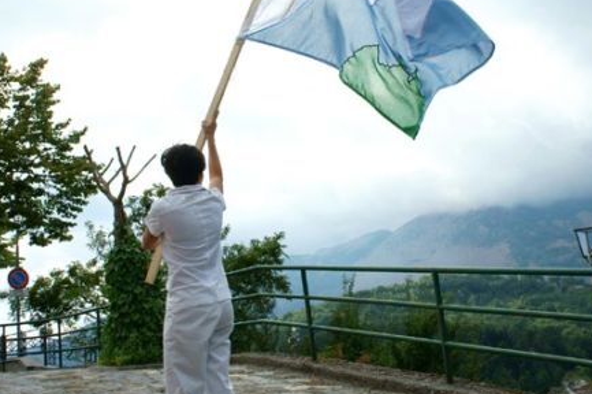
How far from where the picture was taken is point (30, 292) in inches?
1604

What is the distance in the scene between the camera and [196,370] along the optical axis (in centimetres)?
468

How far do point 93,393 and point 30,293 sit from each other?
108 feet

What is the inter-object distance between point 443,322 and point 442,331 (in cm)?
10

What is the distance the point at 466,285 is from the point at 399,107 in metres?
3.97

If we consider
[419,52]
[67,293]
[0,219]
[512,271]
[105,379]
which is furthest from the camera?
[67,293]

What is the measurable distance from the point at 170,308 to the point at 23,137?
28.7 meters

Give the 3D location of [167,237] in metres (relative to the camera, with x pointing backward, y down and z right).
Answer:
(-4.73, 0.22, -0.71)

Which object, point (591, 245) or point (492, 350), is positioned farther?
point (591, 245)

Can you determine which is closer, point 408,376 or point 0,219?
point 408,376

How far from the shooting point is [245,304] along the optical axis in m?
21.6

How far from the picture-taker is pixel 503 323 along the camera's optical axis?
9.91 meters

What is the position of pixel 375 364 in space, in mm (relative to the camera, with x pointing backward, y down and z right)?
(-10744, 2142, 1017)

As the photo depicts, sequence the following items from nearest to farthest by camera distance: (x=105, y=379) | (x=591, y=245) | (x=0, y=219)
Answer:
(x=105, y=379) → (x=591, y=245) → (x=0, y=219)

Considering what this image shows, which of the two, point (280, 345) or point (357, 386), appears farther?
point (280, 345)

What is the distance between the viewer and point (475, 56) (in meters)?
6.38

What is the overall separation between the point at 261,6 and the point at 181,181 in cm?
180

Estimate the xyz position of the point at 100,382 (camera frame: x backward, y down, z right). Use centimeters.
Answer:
(-1082, 236, -248)

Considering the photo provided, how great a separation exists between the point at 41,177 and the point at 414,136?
27956mm

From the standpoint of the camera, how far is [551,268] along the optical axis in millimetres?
7309

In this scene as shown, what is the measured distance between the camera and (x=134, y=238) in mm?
16385

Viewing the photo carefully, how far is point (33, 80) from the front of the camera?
109ft

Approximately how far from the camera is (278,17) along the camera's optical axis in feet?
19.7
